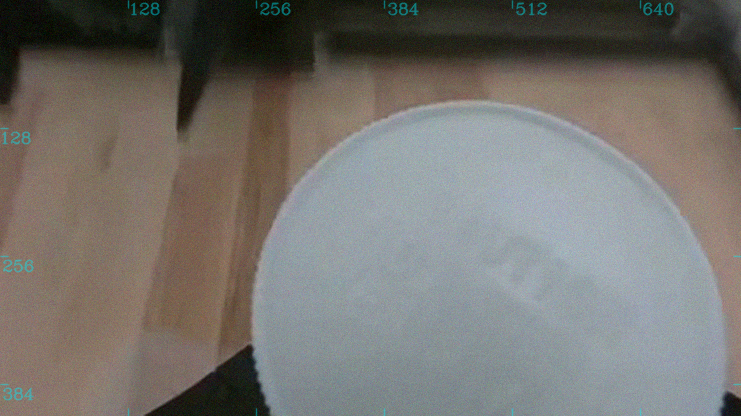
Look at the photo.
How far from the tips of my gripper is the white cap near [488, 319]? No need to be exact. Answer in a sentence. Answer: It's 5 centimetres.
